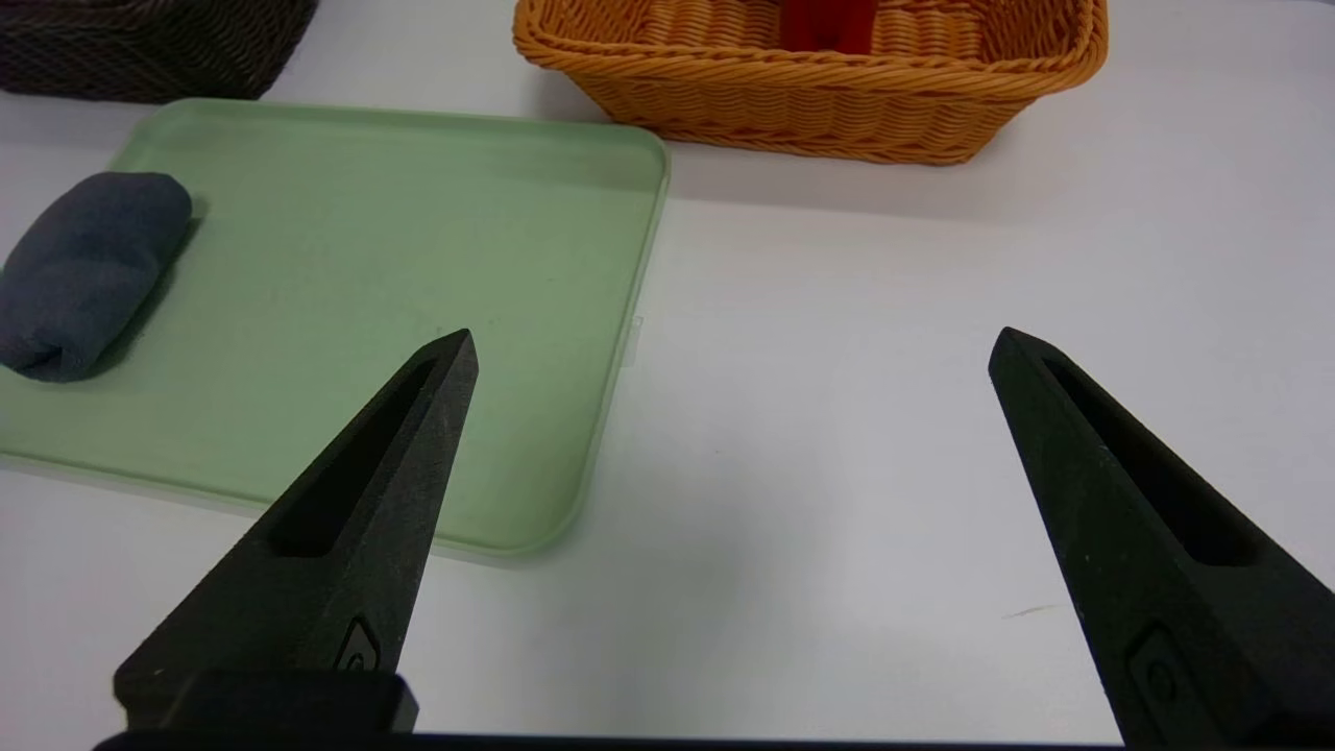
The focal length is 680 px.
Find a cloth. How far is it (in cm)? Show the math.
Position in the image: (89, 265)
Opposite edges: (9, 367), (161, 174)
Apparent span = √((161 − 9)² + (367 − 174)²) = 246 px
Actual span ≈ 13.2 cm
Depth = focal length × actual span ÷ apparent span = 680 × 13.2 ÷ 246 = 36.5 cm
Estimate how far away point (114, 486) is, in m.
0.352
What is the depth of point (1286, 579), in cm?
6.8
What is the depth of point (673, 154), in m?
0.423
